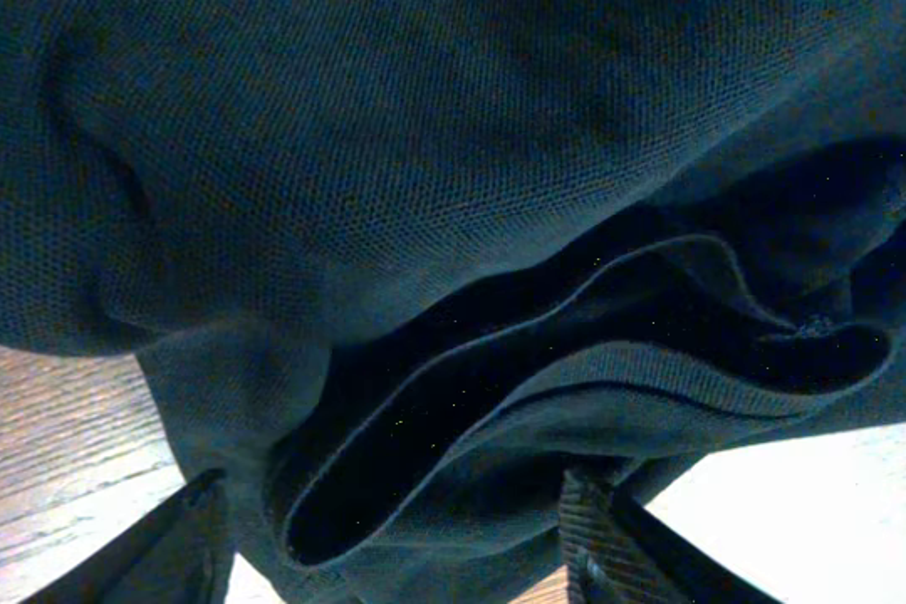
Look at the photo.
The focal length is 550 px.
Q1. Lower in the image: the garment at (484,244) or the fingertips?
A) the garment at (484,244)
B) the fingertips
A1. B

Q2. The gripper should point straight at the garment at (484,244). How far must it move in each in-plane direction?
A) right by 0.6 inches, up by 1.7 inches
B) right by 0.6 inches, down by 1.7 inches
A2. A

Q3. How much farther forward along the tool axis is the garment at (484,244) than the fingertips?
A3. 0.5 inches

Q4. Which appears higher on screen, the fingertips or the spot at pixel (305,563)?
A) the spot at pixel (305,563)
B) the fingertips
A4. B

